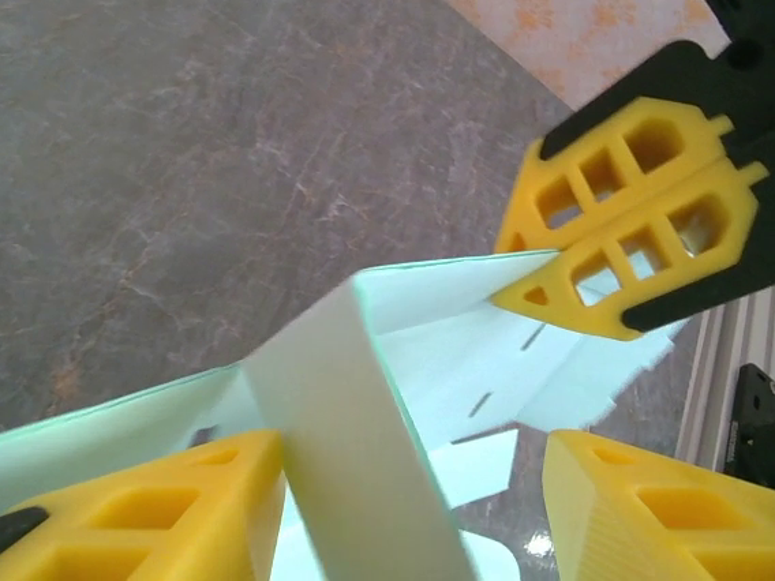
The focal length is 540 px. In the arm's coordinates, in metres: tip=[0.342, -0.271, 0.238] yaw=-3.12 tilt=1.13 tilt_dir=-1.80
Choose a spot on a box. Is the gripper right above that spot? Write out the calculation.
Box: at (429, 336)
Spot straight below the gripper: (211, 568)
Offset right in the picture ≈ 0.020 m
Offset up in the picture ≈ 0.041 m
Picture right, in the arm's axes = (cos(yaw), sin(yaw)) = (cos(-3.12), sin(-3.12)) = (-1.000, -0.022)
Picture up, in the arm's axes = (-sin(yaw), cos(yaw)) = (0.022, -1.000)
Move = offset right × picture right + offset up × picture up = 0.020 × (-1.000, -0.022) + 0.041 × (0.022, -1.000) = (-0.019, -0.041) m
Target = tip + move = (0.342, -0.271) + (-0.019, -0.041) = (0.323, -0.312) m
Distance to move = √((-0.019)² + (-0.041)²) = 0.045 m
Lined up (within 0.02 m)? 0.045 ≥ 0.02, so no
